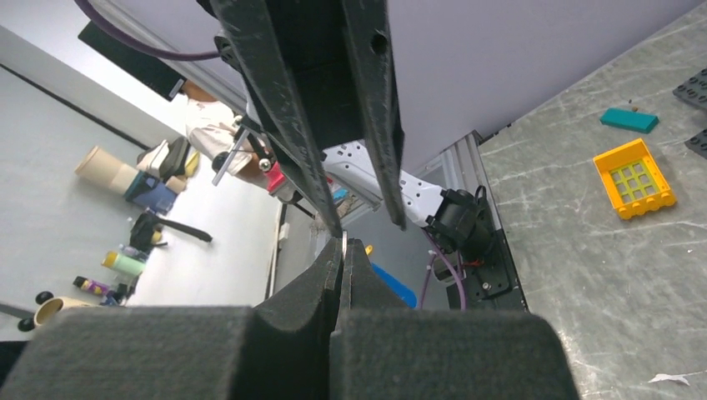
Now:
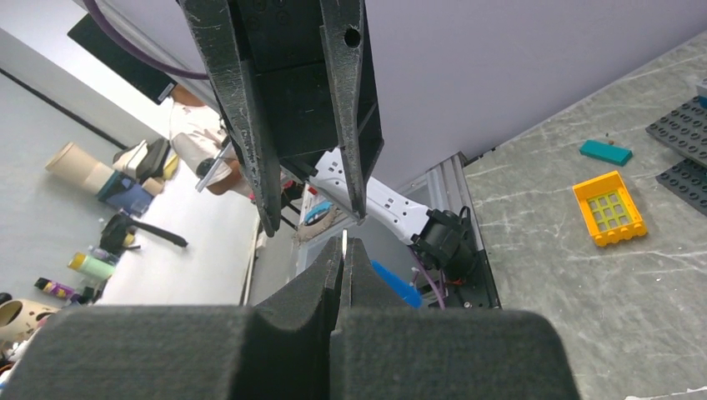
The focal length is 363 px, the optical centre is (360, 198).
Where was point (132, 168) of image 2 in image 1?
[156, 168]
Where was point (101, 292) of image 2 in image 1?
[133, 288]
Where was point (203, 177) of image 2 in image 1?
[218, 170]
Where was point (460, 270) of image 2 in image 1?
[477, 250]
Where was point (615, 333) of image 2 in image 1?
[643, 309]
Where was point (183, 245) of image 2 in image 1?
[208, 240]
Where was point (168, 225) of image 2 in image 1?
[192, 221]
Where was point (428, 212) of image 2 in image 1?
[443, 193]
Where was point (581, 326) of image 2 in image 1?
[606, 303]
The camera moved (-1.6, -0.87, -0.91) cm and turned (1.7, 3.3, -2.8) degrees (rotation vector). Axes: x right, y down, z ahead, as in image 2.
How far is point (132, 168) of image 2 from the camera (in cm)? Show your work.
Same point in image 1: (156, 168)
Lens distortion: small
Without the rotation = (156, 168) rotated by (-1.7, -3.3, 2.8) degrees = (130, 167)
Shift in x = 130 - 132 = -2 px, too small to triangulate
Depth ≈ 270.0 cm
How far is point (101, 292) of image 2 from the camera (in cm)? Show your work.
Same point in image 1: (133, 288)
Lens distortion: small
Without the rotation = (133, 288) rotated by (-1.7, -3.3, 2.8) degrees = (96, 291)
Shift in x = 96 - 101 = -5 px, too small to triangulate
Depth ≈ 213.5 cm
